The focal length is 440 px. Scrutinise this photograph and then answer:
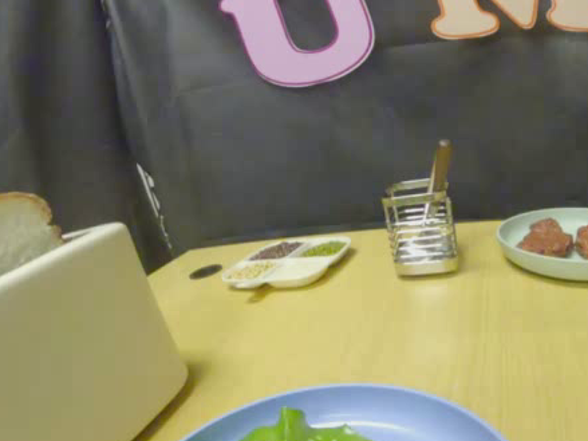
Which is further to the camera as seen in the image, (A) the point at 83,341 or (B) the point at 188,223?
(B) the point at 188,223

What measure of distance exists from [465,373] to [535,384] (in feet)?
0.185

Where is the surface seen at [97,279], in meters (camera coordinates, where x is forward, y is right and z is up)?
(0.291, -0.142, -0.042)

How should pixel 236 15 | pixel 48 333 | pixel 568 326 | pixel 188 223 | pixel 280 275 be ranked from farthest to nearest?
pixel 188 223
pixel 236 15
pixel 280 275
pixel 568 326
pixel 48 333

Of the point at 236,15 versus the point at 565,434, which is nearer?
the point at 565,434

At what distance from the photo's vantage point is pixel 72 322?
26.5 cm

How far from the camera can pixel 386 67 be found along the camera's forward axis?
78.6cm

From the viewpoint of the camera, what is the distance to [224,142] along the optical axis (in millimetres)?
960

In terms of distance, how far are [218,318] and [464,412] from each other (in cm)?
35.5

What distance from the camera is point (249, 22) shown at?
868 mm

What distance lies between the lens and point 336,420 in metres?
0.250

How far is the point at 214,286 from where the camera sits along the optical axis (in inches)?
24.68

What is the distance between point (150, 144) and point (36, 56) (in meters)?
0.384

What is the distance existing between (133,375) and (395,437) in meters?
0.205

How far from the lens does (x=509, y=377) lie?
0.894ft

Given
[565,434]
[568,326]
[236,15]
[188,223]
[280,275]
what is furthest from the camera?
[188,223]

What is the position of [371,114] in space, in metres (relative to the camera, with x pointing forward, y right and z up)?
(0.823, 0.144, 0.240)

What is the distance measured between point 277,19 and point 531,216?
665 millimetres

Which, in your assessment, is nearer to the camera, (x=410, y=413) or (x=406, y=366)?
(x=410, y=413)

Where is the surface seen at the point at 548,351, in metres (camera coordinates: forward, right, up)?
(0.290, 0.202, -0.109)

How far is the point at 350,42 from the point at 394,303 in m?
0.620

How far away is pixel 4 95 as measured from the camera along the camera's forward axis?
2.389 ft

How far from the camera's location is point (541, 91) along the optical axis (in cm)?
67.2
